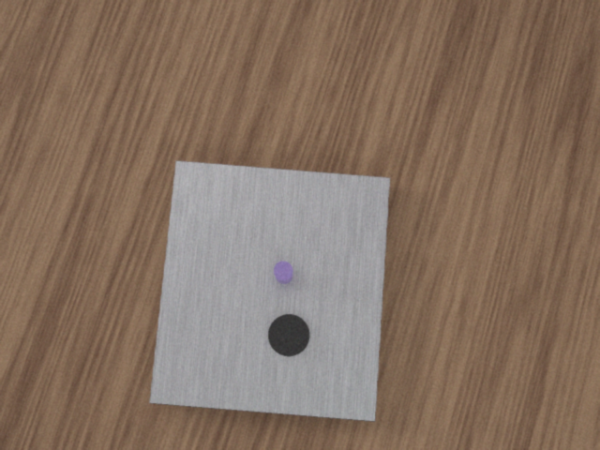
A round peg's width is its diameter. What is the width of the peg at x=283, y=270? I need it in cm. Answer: 1
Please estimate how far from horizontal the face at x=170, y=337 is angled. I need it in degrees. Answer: 0
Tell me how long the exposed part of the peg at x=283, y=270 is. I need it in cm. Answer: 3
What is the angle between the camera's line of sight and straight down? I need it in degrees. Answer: 8
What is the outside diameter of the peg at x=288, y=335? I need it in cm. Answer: 2
